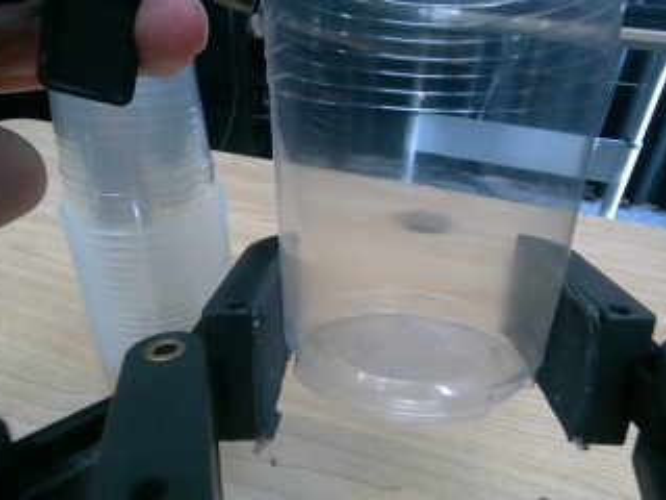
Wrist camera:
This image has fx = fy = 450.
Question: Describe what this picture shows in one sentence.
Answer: A gripper with dark jaws holds a clear plastic cup above a table, with a stack of similar cups and part of a person's hand to the left.

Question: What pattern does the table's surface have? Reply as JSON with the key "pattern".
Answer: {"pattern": "wood grain"}

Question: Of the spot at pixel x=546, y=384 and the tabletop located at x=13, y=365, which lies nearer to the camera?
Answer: spot at pixel x=546, y=384

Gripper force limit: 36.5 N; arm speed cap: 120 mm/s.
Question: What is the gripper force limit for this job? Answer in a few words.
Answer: 36.5 N

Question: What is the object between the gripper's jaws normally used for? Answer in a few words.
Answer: Holding drinks

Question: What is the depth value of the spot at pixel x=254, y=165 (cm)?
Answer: 50.7

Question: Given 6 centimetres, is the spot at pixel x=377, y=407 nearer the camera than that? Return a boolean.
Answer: false

